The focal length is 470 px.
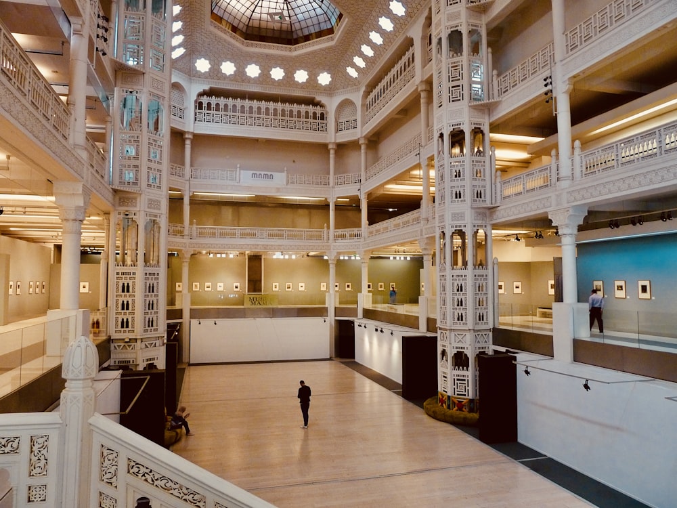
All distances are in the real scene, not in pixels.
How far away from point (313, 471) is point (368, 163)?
2220 centimetres

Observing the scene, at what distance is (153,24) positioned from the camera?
57.2 feet

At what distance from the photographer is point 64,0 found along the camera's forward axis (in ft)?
38.1

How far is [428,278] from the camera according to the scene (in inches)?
862

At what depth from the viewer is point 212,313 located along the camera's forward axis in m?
28.2

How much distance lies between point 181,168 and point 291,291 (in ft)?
38.1

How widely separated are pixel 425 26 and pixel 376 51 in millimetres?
5256

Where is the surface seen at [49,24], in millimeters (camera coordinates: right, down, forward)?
(-7620, -6052, 12375)

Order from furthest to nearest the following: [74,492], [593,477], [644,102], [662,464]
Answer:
[644,102] > [593,477] > [662,464] > [74,492]

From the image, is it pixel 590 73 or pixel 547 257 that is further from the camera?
pixel 547 257

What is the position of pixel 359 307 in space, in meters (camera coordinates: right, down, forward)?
(1.32, 3.29, 29.14)

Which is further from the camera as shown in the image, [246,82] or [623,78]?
[246,82]

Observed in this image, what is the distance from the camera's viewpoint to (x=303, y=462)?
489 inches

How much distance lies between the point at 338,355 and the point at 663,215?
19.9m

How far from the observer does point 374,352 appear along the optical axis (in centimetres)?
2539

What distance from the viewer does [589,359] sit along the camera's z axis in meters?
12.5

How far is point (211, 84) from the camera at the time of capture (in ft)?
96.7

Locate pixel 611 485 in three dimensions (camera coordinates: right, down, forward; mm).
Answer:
(6230, 5288, 10719)

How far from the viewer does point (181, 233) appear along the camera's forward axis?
1102 inches

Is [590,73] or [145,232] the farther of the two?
[145,232]

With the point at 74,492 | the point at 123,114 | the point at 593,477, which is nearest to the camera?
the point at 74,492

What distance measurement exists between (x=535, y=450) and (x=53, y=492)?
1293 cm

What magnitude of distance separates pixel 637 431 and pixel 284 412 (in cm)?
1122
